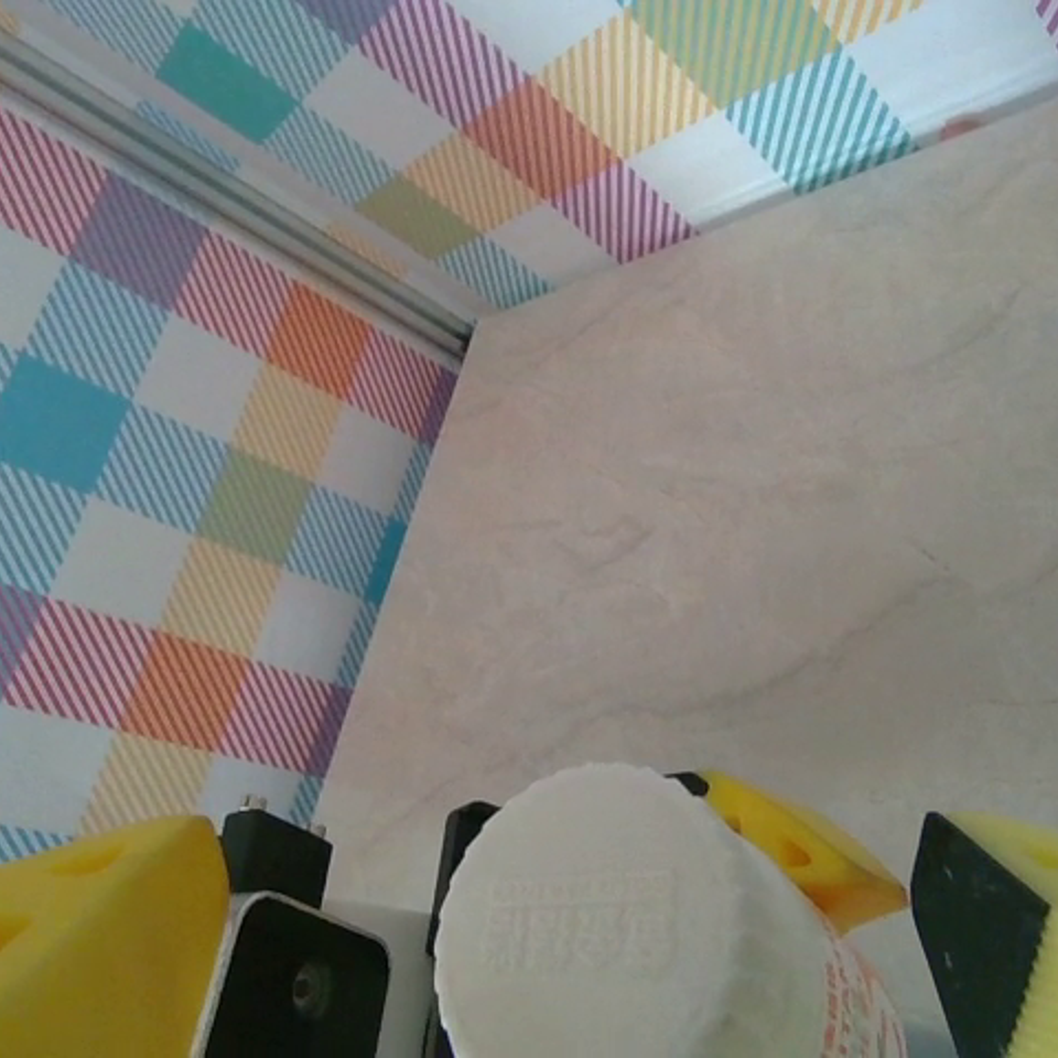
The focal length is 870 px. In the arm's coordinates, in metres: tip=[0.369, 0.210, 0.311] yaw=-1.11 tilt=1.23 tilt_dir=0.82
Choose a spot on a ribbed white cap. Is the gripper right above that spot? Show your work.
Ribbed white cap: pixel (600, 924)
Going straight down, the gripper lands at: (629, 874)
Error right in the picture: about -0.004 m
Error up in the picture: about -0.005 m
Picture right, in the arm's axes = (cos(yaw), sin(yaw)) = (cos(-1.11), sin(-1.11)) = (0.445, -0.896)
Picture up, in the arm's axes = (-sin(yaw), cos(yaw)) = (0.896, 0.445)
Move = error right * picture right + error up * picture up = -0.004 * (0.445, -0.896) + (-0.005) * (0.896, 0.445) = (-0.006, 0.001) m
Target = tip + move = (0.369, 0.210) + (-0.006, 0.001) = (0.363, 0.211) m
Length of the move = sqrt((-0.006)^2 + 0.001^2) = 0.006 m
Lined up (within 0.02 m)? 0.006 < 0.02, so yes
